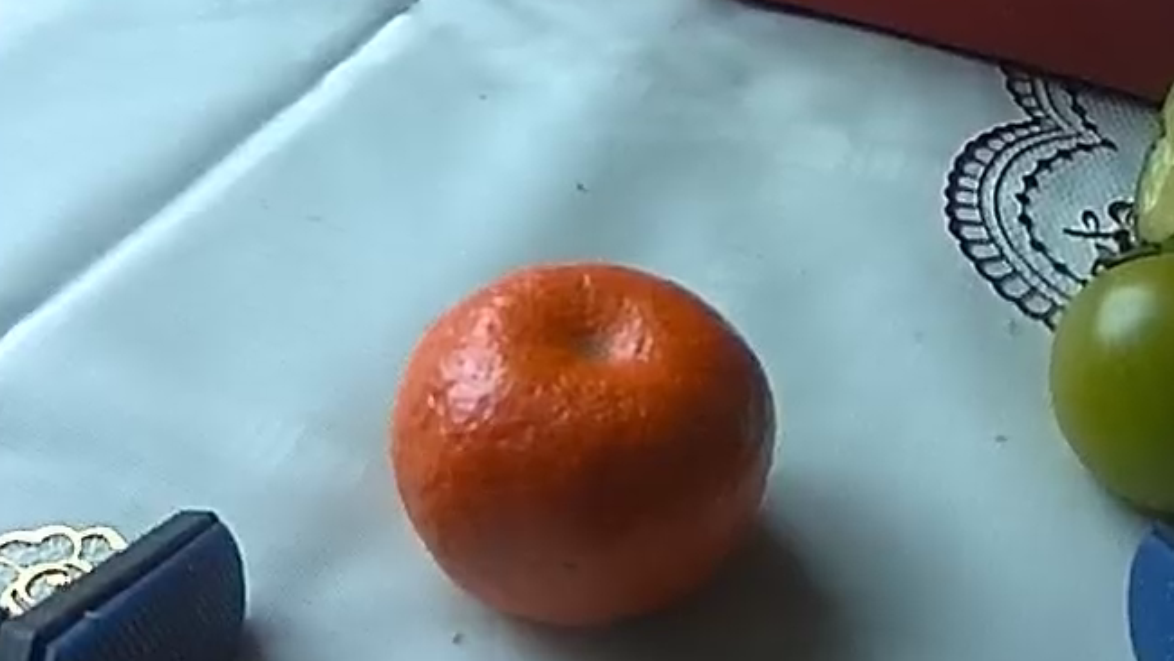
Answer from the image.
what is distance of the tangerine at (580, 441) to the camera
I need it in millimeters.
143 millimetres
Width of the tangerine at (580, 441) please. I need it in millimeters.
44 millimetres
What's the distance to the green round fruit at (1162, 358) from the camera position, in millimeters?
164 millimetres
